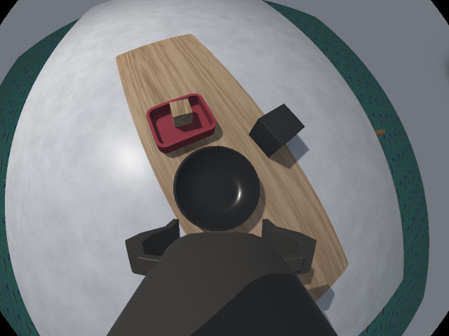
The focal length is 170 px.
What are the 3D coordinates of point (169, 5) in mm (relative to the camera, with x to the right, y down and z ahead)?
(-237, -702, 436)

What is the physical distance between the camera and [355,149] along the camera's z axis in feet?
1.072

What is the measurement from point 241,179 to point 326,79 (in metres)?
0.444

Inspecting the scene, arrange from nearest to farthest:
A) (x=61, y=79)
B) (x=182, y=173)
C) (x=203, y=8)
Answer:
(x=182, y=173) → (x=61, y=79) → (x=203, y=8)

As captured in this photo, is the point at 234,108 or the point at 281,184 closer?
the point at 281,184

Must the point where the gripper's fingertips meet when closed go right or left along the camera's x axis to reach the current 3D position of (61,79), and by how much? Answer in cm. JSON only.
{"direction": "left", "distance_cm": 45.5}

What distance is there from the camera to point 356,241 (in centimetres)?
25.2

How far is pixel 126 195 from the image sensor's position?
0.213 metres

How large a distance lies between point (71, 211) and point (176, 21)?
1.976 ft

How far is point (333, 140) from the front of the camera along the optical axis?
31.7cm

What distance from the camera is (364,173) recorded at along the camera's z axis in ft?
1.019

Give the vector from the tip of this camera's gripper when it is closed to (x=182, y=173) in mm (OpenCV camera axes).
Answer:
(-53, -53, 67)

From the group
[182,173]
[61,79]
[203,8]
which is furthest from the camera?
[203,8]

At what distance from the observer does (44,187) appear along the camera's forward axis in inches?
7.03

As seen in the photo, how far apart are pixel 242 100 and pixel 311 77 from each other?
0.263 meters

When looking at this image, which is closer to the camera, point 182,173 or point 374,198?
point 182,173

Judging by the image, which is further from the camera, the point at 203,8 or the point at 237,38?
the point at 203,8

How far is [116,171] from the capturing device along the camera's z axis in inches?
8.67

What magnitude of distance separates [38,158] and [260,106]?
48.8cm

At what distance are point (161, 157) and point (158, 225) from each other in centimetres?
10.0

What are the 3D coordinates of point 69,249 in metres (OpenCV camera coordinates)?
(-0.255, 0.135, 0.163)

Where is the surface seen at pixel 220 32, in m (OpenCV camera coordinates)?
(-0.012, -0.404, 0.380)

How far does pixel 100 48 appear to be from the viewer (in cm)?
30.1

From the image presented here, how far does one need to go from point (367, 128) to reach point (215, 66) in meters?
0.480

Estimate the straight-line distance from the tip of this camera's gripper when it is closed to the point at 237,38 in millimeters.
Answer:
503

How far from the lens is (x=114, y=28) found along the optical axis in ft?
1.118
